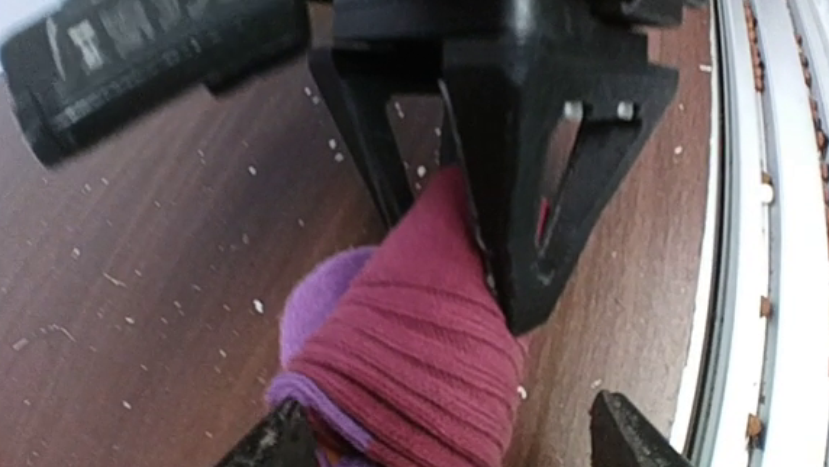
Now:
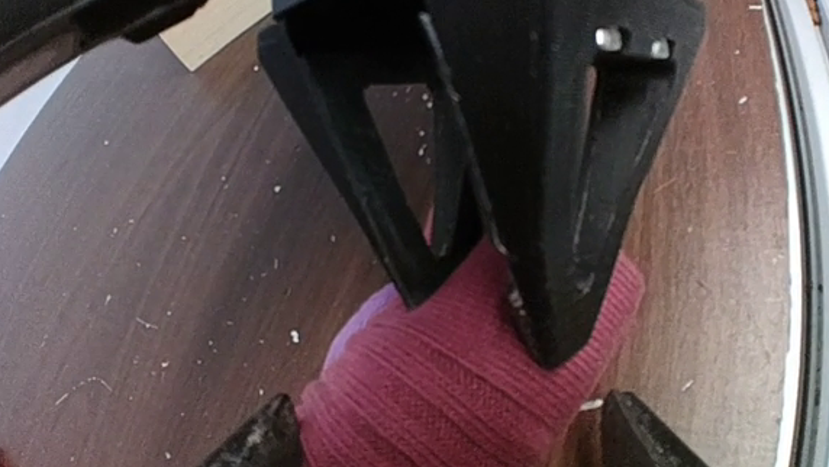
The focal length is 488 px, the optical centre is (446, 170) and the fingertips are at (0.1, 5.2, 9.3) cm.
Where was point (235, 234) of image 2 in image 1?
[208, 206]
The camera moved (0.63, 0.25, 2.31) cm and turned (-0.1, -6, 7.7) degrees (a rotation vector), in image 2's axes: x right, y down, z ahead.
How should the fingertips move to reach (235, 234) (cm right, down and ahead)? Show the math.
Same point in image 1: (208, 206)
Lens distortion: too large to triangulate
Depth ≈ 20.0 cm
Right of the camera ≈ -9.3 cm
Down from the camera ≈ 2.8 cm
Offset = (right, down, depth) - fingertips = (-9.3, 2.8, 20.0) - (0.1, 5.2, 9.3) = (-9.4, -2.4, 10.7) cm
Between the fingers? no
